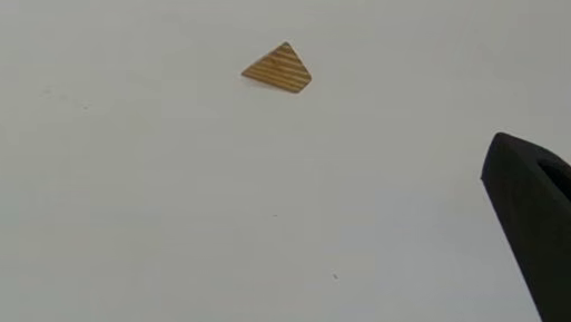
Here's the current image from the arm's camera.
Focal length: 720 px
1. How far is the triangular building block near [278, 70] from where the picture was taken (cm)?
55.3
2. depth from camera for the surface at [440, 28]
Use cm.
62.6
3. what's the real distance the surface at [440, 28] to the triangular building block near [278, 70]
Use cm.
15.6
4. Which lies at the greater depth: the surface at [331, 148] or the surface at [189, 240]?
surface at [331, 148]
